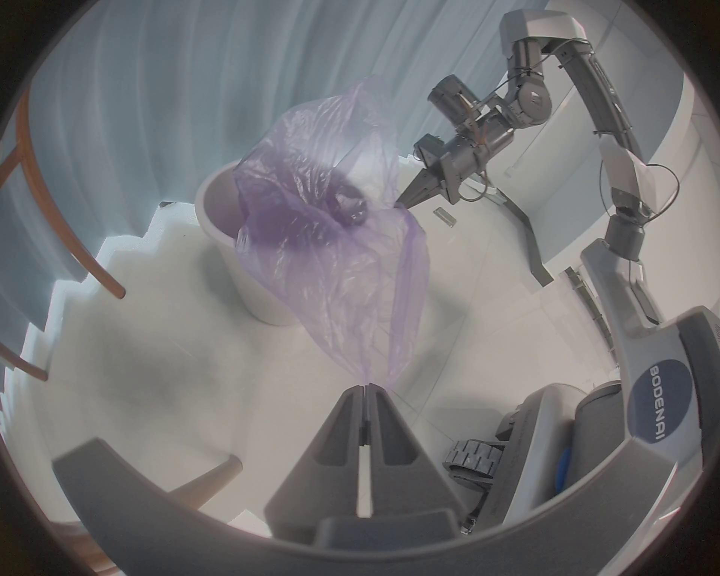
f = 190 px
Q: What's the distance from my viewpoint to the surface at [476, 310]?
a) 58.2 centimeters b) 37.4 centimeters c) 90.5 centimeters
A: a) 58.2 centimeters
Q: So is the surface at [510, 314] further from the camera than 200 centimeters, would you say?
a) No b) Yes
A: a) No
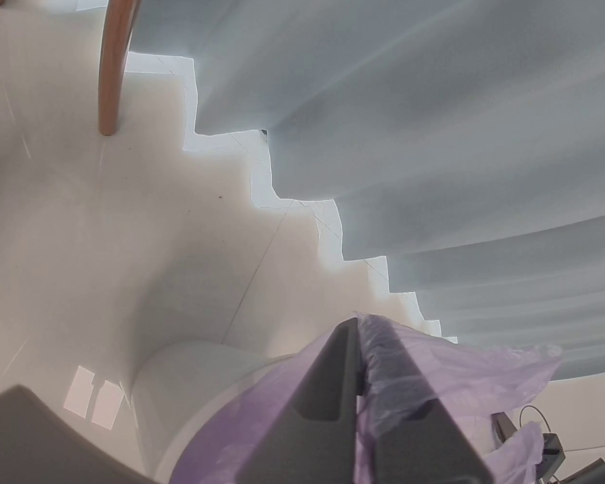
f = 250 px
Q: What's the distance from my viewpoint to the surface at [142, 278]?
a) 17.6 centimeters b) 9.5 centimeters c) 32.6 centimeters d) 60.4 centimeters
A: c) 32.6 centimeters
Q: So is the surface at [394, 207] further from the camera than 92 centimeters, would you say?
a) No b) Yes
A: a) No
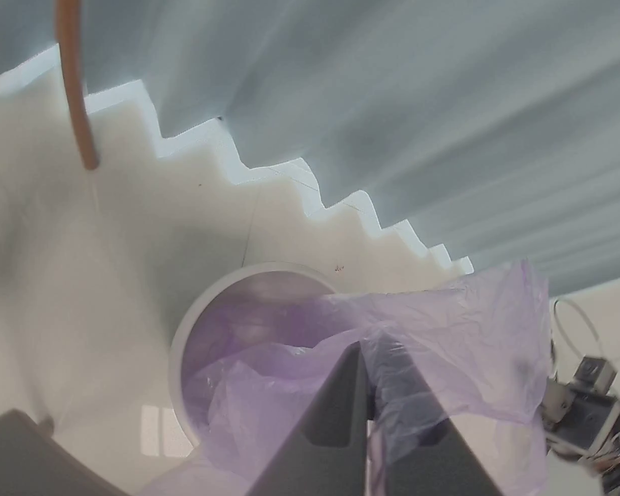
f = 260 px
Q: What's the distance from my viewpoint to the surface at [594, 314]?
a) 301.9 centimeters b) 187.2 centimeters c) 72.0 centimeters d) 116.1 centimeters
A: d) 116.1 centimeters
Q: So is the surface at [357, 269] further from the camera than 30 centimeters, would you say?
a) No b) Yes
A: b) Yes
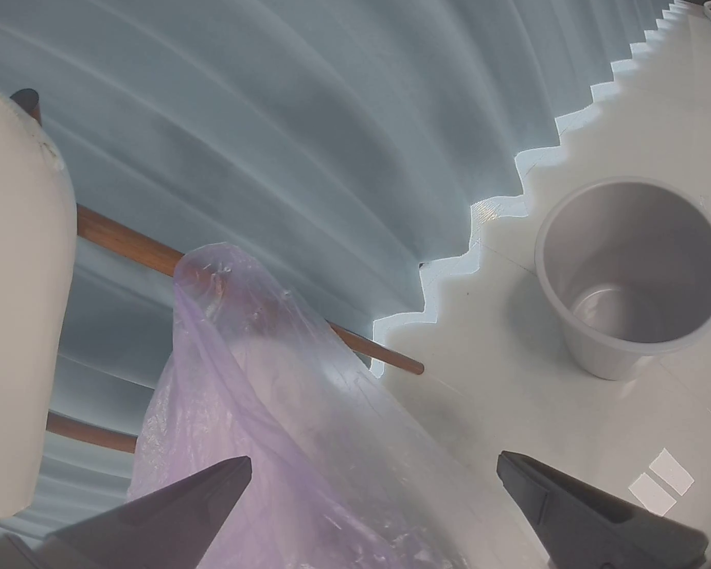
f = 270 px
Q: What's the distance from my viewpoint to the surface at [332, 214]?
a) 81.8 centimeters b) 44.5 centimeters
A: b) 44.5 centimeters
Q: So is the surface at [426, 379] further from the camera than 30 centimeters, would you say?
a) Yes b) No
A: a) Yes
